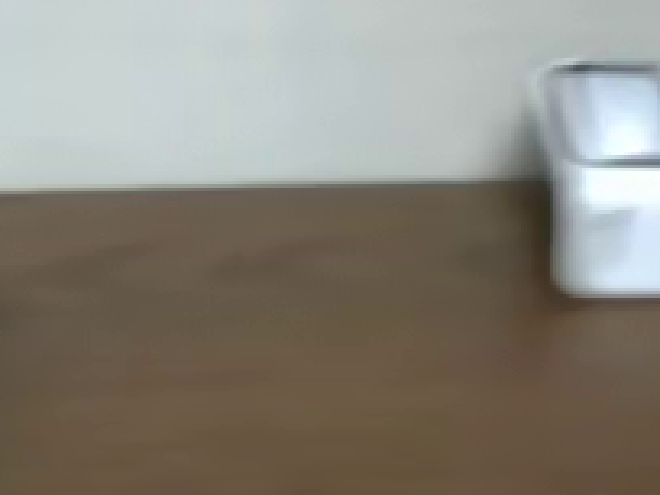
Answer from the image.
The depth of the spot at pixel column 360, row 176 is 62.6 centimeters.
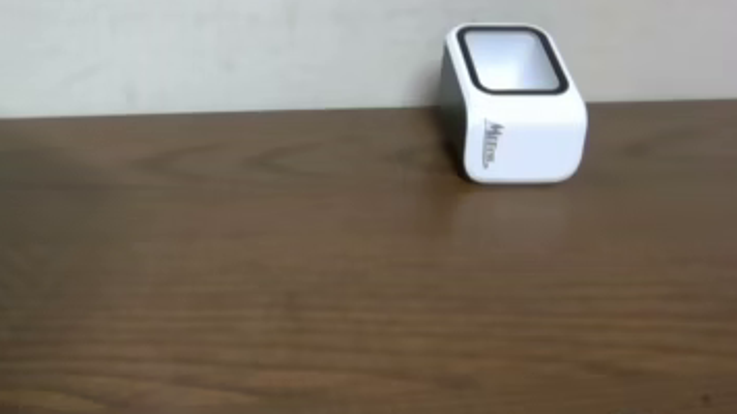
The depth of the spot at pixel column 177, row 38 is 55.5 centimeters.
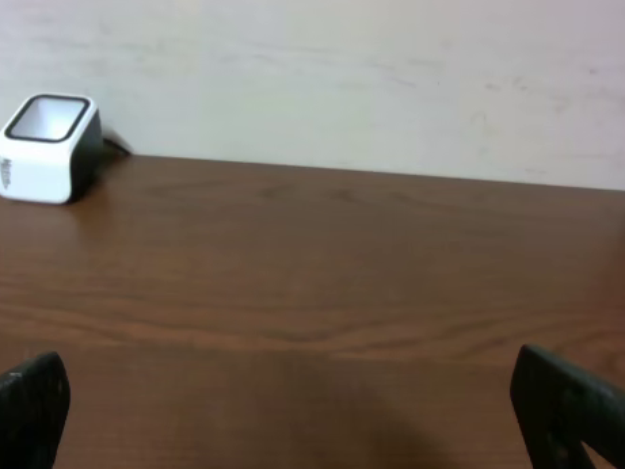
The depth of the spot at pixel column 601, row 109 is 58.6 centimeters.
